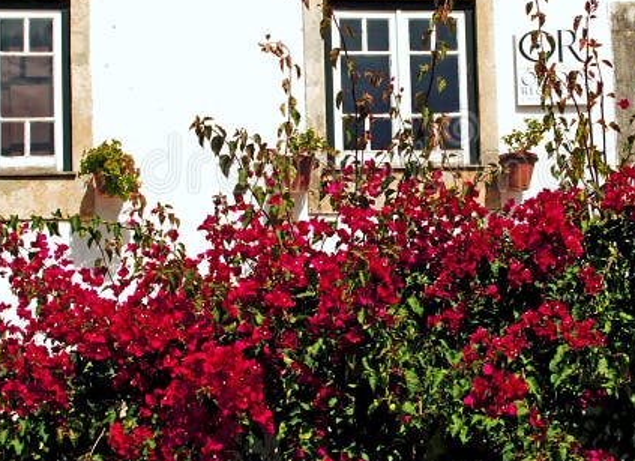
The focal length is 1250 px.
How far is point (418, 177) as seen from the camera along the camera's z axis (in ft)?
22.5

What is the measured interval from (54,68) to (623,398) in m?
4.00

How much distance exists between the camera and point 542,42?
26.1 feet

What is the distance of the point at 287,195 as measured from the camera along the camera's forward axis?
6662mm

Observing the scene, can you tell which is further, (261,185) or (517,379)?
(261,185)

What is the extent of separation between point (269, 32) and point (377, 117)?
875 millimetres

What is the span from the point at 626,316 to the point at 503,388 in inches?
34.7

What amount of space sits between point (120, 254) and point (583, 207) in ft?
9.23

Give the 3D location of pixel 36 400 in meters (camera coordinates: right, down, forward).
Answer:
(-1.30, 0.78, 5.90)

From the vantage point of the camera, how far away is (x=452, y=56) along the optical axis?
8.06m

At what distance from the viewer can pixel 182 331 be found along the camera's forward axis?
229 inches

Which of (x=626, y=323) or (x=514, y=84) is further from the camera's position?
(x=514, y=84)

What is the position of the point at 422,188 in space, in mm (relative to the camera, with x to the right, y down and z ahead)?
(592, -237, 7012)

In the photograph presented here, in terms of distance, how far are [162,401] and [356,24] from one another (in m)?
3.29

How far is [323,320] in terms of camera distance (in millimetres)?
5792

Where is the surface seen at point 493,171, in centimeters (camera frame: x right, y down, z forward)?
(109, -36, 770)

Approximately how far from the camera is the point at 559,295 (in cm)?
616

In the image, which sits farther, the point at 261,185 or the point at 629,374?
the point at 261,185

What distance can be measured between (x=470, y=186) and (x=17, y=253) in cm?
228

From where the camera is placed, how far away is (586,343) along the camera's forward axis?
5820 millimetres

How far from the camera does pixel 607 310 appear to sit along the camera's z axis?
20.0 ft
